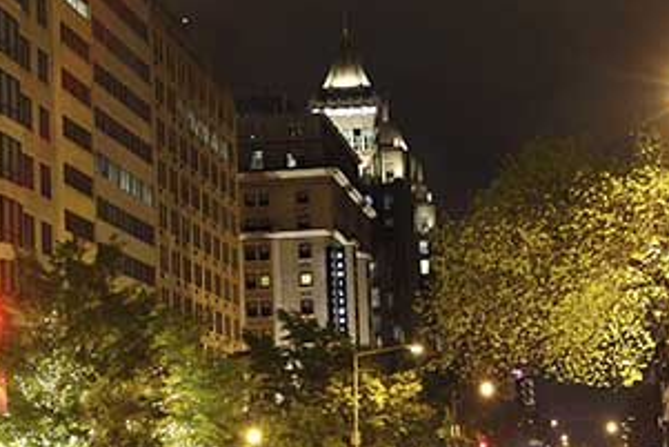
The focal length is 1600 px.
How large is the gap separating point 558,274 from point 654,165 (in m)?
3.34

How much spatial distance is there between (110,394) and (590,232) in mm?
15618

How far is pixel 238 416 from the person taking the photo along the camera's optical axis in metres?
74.6

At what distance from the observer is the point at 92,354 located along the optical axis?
170ft

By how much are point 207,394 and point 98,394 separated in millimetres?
26248

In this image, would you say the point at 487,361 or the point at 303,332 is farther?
the point at 303,332

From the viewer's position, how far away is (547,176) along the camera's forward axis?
37419 mm

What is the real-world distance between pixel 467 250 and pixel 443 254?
1.29m

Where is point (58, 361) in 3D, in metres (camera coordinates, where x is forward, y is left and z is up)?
(56.43, 9.64, -4.83)

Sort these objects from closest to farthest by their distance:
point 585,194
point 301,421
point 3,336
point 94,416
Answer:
point 585,194 → point 94,416 → point 3,336 → point 301,421

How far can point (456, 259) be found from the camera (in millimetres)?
39055

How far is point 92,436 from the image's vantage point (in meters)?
45.9

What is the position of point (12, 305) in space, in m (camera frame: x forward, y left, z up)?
(59.53, 11.86, -3.04)

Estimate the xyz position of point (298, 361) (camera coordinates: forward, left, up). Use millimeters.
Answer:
(79948, 1770, -6879)

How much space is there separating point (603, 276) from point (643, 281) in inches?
44.5

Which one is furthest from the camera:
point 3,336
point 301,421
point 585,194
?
point 301,421

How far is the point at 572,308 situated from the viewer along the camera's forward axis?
37.1 m

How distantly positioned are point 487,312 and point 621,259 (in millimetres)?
3562

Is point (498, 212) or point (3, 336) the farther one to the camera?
point (3, 336)

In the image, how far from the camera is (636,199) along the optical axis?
36.3m

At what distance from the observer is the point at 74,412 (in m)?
52.2

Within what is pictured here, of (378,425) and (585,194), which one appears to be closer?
(585,194)

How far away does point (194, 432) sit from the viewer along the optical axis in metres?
70.1
